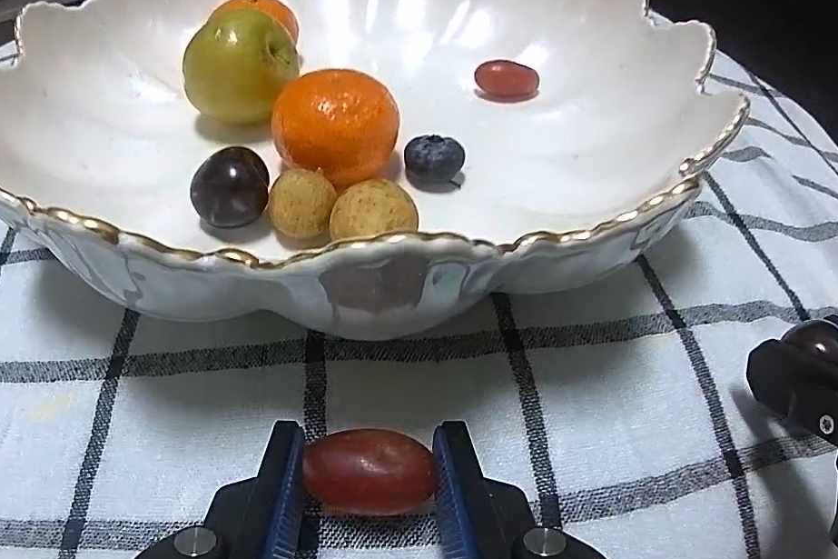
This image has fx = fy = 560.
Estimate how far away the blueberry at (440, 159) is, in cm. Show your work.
True size ≈ 2.1 cm
Edge pixels: (404, 159), (464, 159)
Size in the image = 464 − 404 = 60 px
Distance = focal length × true size ÷ size in the image = 560 × 2.1 ÷ 60 = 19.6 cm
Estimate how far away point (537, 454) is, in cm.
13.8
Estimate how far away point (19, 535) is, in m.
0.118
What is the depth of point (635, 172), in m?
0.169
